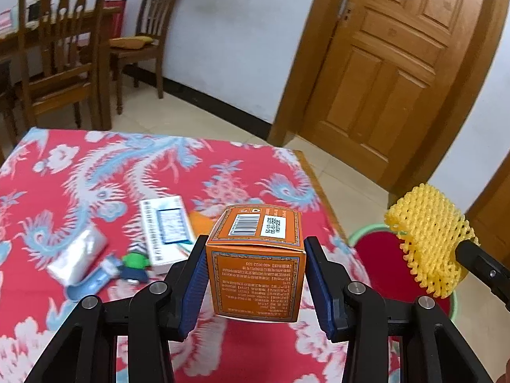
the orange box @ (255,249) is the destination; in depth from the camera, the red flowered cloth @ (62,180) goes closer
the on-screen vertical direction for getting the orange box @ (255,249) to the red flowered cloth @ (62,180) is up
Answer: to be horizontally centred in the photo, the red flowered cloth @ (62,180) moves right.
The red flowered cloth @ (62,180), as compared with the orange box @ (255,249), is found further to the left in the image.
